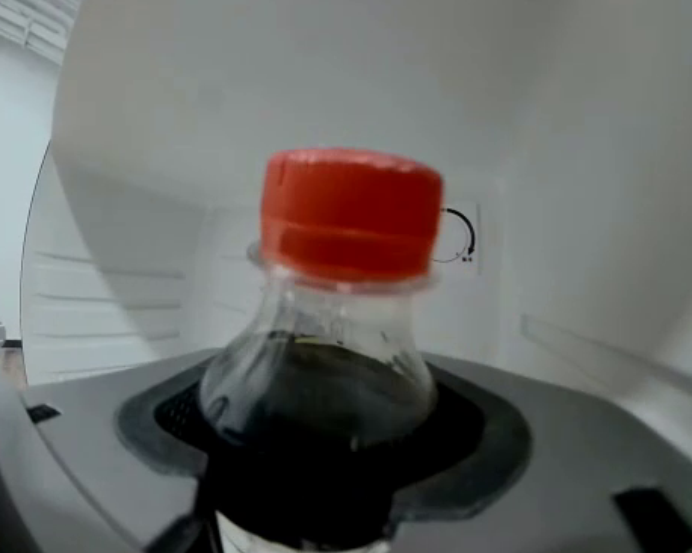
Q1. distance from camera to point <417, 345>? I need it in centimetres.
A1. I'd estimate 16.7 cm.

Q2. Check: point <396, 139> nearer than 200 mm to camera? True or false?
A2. True

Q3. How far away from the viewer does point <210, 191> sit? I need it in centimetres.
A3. Estimated at 20.4 cm.

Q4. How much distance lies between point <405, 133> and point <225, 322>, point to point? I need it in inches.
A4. roughly 10.0 in

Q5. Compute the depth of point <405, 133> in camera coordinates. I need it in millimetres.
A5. 108 mm or so.

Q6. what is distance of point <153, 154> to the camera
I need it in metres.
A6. Close to 0.126 m.

